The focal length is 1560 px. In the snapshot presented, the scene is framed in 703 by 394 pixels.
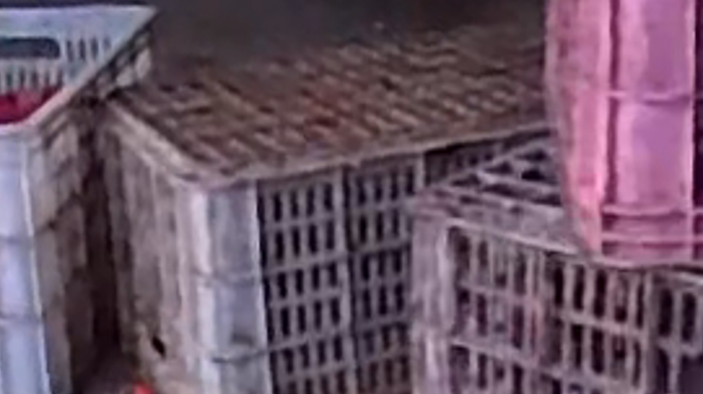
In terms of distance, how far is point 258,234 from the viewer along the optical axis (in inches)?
53.80

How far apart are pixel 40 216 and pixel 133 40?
0.426 meters

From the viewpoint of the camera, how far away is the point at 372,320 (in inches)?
56.29

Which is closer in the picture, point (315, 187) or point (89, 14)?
point (315, 187)

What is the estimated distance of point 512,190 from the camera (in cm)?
115.3

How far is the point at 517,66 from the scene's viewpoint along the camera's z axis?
5.118 ft

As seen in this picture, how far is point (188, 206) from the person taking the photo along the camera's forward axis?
4.470 ft

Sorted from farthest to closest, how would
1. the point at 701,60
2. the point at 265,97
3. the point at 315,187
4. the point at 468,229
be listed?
the point at 265,97 > the point at 315,187 > the point at 468,229 > the point at 701,60

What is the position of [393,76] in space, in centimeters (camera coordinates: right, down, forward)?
(4.1, -12.1, 157.2)

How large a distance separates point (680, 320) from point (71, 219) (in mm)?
775

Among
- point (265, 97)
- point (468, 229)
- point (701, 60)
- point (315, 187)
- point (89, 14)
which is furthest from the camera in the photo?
point (89, 14)

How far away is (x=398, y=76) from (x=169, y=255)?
304 mm

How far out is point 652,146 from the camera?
38.30 inches

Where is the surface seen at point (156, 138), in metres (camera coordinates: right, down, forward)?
(-0.182, -0.055, 1.451)

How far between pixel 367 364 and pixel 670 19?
577 millimetres

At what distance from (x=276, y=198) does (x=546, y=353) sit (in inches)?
13.82

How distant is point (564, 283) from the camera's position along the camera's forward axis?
3.525ft

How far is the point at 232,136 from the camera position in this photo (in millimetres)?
1423

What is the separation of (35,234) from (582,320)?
0.613 m

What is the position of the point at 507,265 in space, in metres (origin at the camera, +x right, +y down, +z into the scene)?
(0.108, 0.048, 1.108)

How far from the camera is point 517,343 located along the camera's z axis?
111.9 centimetres

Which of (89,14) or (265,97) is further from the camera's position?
(89,14)
